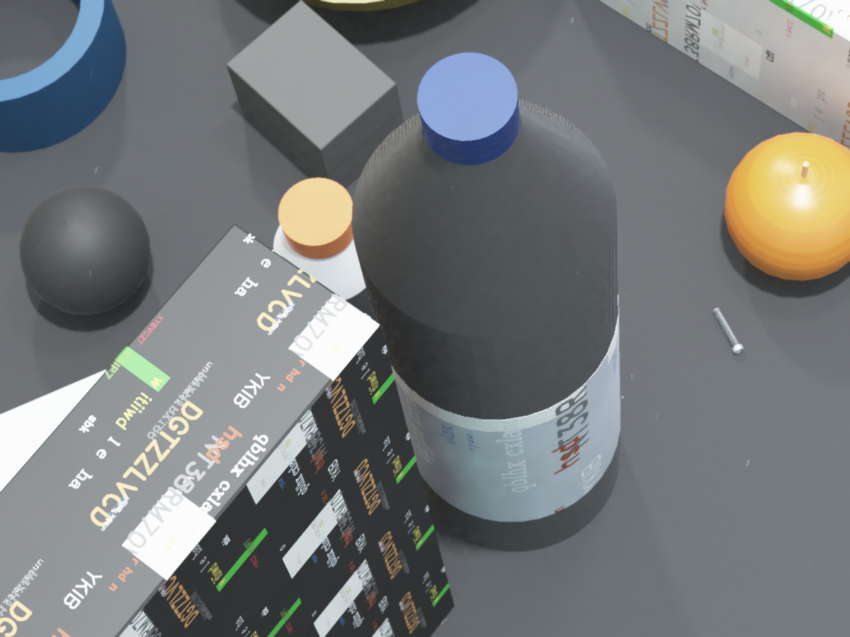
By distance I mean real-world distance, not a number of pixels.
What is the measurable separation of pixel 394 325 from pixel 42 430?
24.3cm

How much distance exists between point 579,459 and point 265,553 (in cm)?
20.3

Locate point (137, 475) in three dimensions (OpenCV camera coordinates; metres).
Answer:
(-0.083, 0.045, 0.638)

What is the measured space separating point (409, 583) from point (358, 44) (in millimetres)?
299

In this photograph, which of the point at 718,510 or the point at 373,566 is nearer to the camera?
the point at 373,566

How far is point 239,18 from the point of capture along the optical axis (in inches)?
41.14

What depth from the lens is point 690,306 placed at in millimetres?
967

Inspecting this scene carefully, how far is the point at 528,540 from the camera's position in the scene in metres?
0.92

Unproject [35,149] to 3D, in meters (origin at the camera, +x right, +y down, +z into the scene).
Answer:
(-0.180, -0.078, 1.025)

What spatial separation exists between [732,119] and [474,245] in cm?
33.7

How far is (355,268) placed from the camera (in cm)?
90.3

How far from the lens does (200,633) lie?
676 millimetres

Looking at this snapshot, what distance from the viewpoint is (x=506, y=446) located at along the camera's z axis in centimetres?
81.3

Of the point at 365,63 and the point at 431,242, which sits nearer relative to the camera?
the point at 431,242

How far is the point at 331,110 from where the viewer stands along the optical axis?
3.171ft

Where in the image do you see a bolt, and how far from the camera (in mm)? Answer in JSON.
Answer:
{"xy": [728, 332], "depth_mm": 956}

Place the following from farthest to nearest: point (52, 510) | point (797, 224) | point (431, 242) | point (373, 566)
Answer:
point (797, 224), point (373, 566), point (431, 242), point (52, 510)

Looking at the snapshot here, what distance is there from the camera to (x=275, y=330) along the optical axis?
652 millimetres
